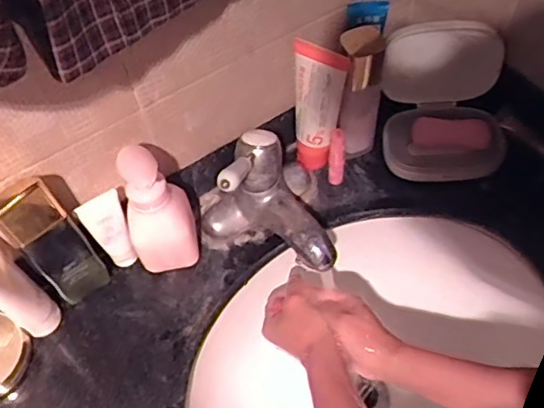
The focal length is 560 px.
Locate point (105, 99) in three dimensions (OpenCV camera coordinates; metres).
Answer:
(-0.140, -0.088, 0.473)

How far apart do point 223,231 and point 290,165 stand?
0.111 m

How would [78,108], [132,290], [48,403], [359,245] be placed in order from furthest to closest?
1. [359,245]
2. [132,290]
3. [48,403]
4. [78,108]

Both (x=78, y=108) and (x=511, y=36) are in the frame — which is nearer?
(x=78, y=108)

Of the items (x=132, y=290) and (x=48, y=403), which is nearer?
(x=48, y=403)

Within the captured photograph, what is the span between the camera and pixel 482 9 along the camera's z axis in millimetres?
625

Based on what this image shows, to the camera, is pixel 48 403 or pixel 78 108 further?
pixel 48 403

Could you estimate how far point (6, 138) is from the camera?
0.443 meters

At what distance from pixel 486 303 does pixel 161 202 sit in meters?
0.391

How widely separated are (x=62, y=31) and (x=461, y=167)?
1.510 feet

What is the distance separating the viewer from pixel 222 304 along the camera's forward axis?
22.87 inches

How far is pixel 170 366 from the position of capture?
54.8 centimetres

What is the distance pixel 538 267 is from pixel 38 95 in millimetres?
522

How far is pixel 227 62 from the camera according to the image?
1.726 feet

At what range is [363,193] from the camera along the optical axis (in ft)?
2.080

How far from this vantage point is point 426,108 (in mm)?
651

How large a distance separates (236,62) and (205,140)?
9.1 cm

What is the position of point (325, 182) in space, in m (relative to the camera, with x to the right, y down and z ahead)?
(0.061, -0.024, 0.644)

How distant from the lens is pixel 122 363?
55.1 cm

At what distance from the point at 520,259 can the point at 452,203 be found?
93 millimetres

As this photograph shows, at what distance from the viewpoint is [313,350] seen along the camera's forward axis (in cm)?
53.5

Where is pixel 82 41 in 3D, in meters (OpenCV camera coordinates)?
(-0.112, -0.095, 0.332)

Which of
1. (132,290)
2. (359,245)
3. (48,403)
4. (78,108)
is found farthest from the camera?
(359,245)
